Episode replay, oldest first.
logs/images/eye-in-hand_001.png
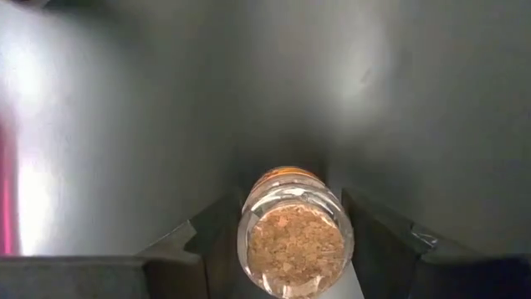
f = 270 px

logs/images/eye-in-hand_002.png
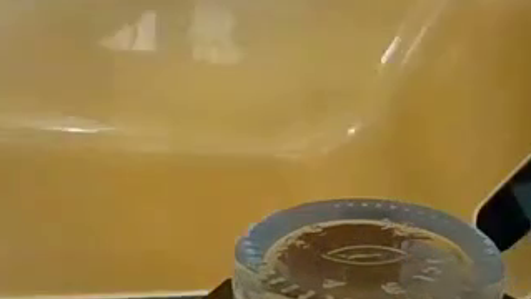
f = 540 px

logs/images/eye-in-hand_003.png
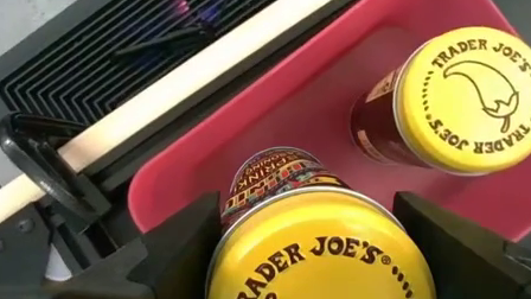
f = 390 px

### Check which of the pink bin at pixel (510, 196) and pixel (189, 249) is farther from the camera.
pink bin at pixel (510, 196)

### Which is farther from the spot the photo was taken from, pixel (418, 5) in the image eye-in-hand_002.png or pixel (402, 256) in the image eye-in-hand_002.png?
pixel (418, 5) in the image eye-in-hand_002.png

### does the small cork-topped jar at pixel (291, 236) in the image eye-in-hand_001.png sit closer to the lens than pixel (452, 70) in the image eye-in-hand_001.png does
yes

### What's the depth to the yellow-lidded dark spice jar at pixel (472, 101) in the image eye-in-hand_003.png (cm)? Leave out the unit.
12.2

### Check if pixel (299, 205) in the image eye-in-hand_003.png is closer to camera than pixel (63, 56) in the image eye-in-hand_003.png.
yes

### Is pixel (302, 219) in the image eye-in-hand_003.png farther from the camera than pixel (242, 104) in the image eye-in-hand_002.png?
no

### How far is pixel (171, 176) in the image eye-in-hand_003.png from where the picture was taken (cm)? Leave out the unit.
20.4

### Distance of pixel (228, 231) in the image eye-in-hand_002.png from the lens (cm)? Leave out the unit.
18.1

